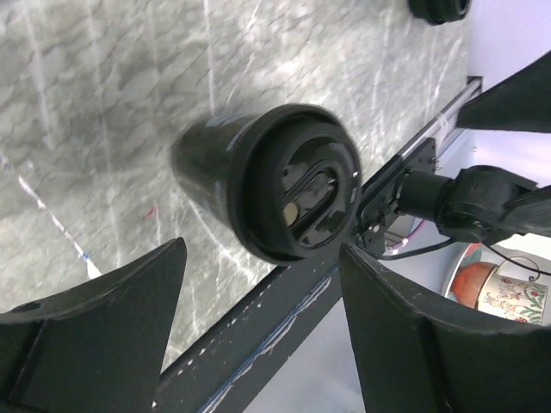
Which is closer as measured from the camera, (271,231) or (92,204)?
(271,231)

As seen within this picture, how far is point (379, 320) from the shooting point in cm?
9.3

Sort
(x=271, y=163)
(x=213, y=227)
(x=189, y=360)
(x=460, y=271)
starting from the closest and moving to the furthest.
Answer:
(x=271, y=163) → (x=213, y=227) → (x=189, y=360) → (x=460, y=271)

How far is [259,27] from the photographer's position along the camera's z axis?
0.257m

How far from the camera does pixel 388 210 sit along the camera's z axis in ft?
1.504

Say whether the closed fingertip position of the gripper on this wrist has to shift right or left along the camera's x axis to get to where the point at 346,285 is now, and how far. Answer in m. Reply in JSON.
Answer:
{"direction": "right", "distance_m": 0.035}

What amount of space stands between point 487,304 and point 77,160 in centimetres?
79.0

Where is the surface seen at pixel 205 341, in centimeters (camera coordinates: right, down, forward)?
(-6.3, 12.1, 30.7)

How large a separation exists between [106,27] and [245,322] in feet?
0.884

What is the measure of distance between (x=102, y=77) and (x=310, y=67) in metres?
0.180

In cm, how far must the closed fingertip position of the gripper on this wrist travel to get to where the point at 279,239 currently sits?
1.8

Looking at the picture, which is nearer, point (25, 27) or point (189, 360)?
point (25, 27)

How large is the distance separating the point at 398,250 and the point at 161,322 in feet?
1.566

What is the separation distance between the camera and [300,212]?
0.176m

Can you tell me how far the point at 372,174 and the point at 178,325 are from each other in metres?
0.290

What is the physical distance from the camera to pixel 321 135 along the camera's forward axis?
0.168m

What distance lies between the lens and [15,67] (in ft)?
0.548

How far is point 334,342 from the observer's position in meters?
0.471

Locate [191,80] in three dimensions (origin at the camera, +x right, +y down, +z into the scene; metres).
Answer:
(-0.057, -0.088, 0.231)

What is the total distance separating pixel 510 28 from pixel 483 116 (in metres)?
0.457

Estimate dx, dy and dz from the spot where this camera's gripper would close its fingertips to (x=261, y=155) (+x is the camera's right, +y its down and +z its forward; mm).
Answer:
(0, -43, 9)

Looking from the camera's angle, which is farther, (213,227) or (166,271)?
(213,227)

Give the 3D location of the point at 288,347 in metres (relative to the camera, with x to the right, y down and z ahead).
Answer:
(0.017, 0.161, 0.391)

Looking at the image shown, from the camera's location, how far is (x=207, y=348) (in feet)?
1.013

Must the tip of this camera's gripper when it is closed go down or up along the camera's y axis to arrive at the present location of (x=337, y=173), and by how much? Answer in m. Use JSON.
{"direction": "up", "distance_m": 0.037}

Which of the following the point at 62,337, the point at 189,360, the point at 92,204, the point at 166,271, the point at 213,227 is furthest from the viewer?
the point at 189,360

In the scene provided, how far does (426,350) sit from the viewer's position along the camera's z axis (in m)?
0.064
